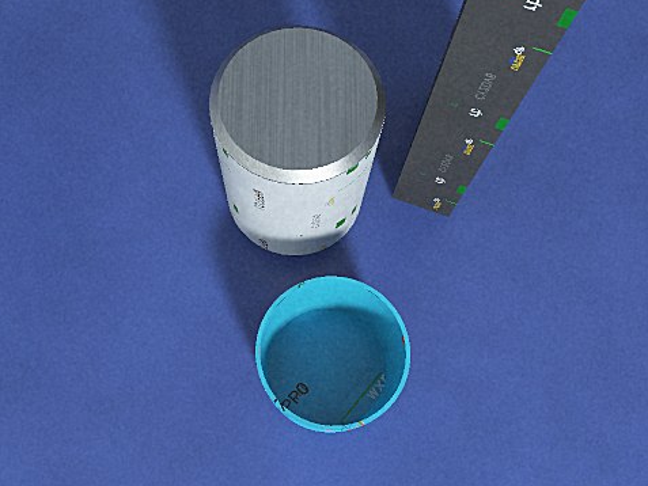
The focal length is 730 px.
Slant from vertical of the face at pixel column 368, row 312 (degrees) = 3
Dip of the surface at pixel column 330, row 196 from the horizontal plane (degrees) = 90
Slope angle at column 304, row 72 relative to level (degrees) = 0
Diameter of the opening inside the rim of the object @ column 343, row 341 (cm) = 7
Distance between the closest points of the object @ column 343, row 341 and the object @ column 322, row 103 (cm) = 3
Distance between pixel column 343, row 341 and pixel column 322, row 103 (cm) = 13
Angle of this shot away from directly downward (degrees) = 18
